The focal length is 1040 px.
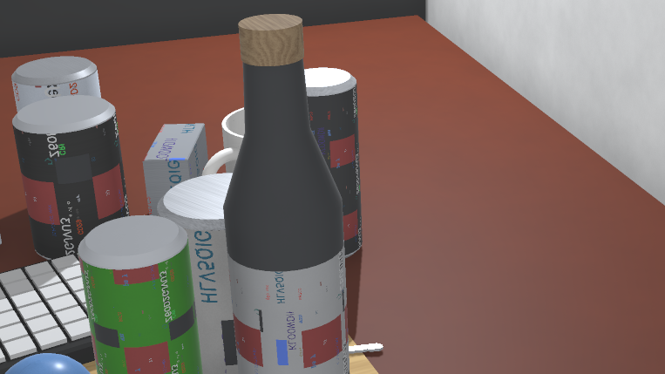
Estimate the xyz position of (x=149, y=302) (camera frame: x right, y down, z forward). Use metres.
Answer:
(-0.087, 0.055, 0.495)

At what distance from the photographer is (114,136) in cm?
76.7

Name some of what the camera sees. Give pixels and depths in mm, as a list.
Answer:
- can (70, 170): 746 mm
- bottle (285, 234): 500 mm

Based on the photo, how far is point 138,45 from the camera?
132.7 centimetres

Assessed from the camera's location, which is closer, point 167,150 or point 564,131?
point 167,150

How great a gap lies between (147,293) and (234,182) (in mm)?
68

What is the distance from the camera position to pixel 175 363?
51.5cm

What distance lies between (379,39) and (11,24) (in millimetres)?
455

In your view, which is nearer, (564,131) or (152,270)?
(152,270)

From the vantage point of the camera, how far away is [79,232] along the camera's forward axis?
0.765 metres

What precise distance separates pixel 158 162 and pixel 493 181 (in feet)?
0.939

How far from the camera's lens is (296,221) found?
49.9 cm

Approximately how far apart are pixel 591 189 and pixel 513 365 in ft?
0.901

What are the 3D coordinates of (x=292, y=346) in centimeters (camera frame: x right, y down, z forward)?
(-2.0, 8.0, 52.5)

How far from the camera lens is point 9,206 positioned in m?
0.882

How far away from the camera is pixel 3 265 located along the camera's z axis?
78.2cm

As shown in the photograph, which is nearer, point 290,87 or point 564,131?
point 290,87

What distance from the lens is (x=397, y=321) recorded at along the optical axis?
684 mm
